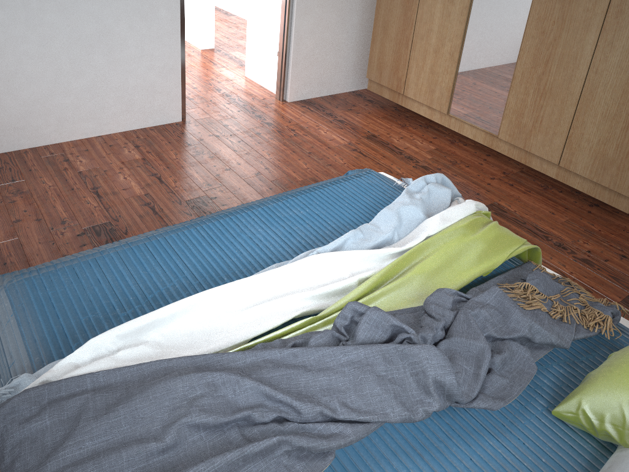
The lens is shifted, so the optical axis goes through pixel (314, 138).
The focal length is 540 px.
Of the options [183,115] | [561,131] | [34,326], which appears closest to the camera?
[34,326]

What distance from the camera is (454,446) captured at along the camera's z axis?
4.65 feet

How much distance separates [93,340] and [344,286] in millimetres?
817

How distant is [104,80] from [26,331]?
2.09 meters

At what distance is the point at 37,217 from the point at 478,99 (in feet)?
9.07

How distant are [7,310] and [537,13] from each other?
9.93 feet

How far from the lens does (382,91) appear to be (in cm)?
442

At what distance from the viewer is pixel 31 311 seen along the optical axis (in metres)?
1.71

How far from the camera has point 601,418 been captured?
142 cm

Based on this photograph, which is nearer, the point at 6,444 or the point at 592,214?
the point at 6,444

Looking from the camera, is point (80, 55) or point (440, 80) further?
point (440, 80)

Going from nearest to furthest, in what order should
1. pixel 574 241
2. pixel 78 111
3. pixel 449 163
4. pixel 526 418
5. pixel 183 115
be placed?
pixel 526 418 → pixel 574 241 → pixel 78 111 → pixel 449 163 → pixel 183 115

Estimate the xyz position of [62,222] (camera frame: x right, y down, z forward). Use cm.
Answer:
(-125, 41, 266)

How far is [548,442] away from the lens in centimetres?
145

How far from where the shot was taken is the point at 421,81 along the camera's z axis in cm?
402

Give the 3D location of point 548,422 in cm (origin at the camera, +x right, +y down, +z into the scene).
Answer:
(66, 80, 151)

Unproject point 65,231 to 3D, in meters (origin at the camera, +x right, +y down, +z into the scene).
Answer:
(-1.21, 0.45, 2.59)

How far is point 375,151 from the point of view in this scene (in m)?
3.73

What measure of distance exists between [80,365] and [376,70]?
11.0 feet

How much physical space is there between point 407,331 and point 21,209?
7.03ft

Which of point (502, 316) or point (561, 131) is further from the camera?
point (561, 131)

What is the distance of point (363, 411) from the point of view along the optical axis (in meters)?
1.33

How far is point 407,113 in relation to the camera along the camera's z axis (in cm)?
446
